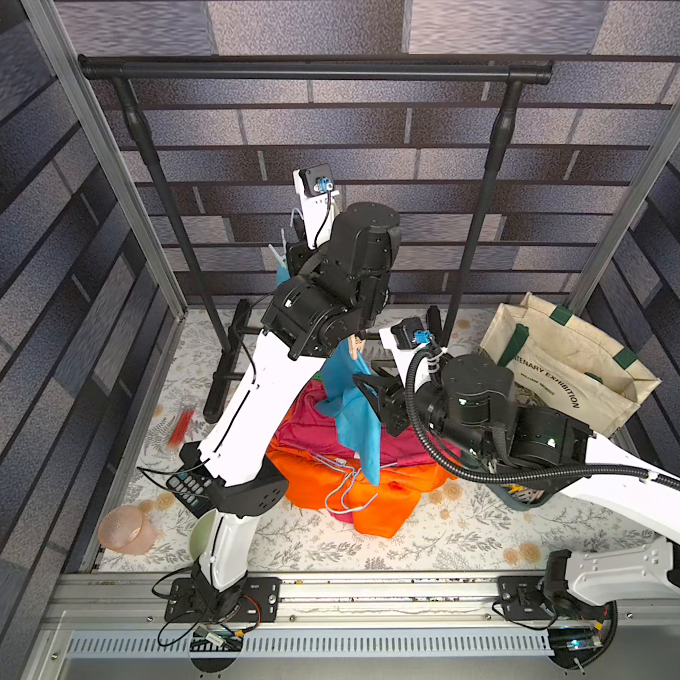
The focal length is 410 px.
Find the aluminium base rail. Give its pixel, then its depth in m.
(340, 616), 0.746 m
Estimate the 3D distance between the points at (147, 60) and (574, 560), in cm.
113.9
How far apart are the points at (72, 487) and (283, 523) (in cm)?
42.1
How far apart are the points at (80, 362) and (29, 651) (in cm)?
50.6
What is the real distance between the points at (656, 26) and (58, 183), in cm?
113.9
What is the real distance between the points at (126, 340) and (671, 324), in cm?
124.3
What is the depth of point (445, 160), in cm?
94.3
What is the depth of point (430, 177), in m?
0.97
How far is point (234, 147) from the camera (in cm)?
91.2
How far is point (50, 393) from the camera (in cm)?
74.5
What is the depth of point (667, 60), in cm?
80.0
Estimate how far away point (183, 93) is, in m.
0.82
